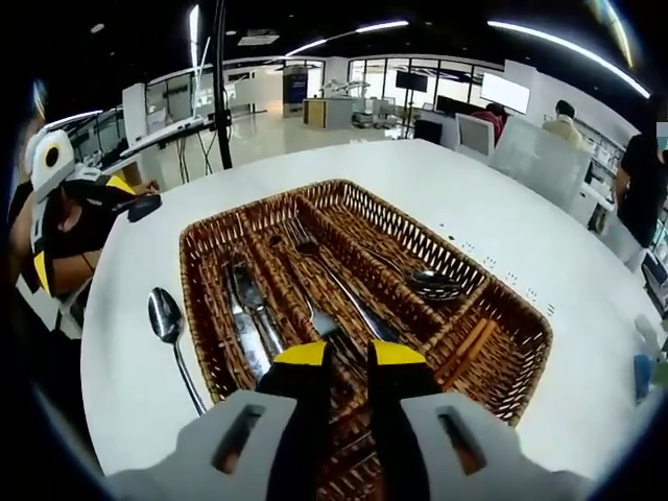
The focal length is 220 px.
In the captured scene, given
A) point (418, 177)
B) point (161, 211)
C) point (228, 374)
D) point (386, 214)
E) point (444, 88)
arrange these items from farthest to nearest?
point (444, 88) > point (418, 177) > point (161, 211) > point (386, 214) > point (228, 374)

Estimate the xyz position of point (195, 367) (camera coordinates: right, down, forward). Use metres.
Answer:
(-0.142, 0.117, 0.147)

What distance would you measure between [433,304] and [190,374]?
0.25 m

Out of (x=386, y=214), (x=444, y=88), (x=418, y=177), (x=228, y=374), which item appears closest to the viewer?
(x=228, y=374)

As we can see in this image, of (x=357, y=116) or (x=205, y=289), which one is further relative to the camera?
(x=357, y=116)

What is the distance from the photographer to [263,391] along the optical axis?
2.47 inches

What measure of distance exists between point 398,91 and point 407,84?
1.66 m

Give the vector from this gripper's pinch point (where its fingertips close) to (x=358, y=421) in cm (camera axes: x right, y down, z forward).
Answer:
(-0.2, 7.8, -0.2)

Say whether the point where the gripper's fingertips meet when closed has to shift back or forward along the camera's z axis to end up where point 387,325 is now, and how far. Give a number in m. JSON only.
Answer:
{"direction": "forward", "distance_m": 0.066}

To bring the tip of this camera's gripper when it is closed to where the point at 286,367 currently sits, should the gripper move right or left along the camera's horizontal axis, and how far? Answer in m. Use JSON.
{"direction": "left", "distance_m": 0.037}

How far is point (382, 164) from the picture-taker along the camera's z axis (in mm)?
549

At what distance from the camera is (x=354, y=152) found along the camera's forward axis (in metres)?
0.61

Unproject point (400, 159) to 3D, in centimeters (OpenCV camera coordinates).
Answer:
(15.7, -24.6, 59.8)

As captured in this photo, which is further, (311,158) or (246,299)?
(311,158)

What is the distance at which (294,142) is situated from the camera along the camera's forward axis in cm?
344.4

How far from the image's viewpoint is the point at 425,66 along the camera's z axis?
3.70 m

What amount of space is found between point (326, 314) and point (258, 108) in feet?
19.84

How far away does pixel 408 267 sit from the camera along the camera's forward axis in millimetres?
255

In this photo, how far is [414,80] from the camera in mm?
2904

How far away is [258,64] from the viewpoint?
3832mm

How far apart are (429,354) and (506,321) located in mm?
97

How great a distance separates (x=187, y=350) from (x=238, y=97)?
594.0 centimetres

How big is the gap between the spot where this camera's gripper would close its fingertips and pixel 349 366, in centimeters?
6.0

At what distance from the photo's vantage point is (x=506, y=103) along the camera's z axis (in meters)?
1.71

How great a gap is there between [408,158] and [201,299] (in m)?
0.63

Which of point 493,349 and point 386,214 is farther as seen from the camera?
point 386,214

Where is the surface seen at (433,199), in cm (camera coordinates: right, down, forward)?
(17.3, -8.7, 40.9)
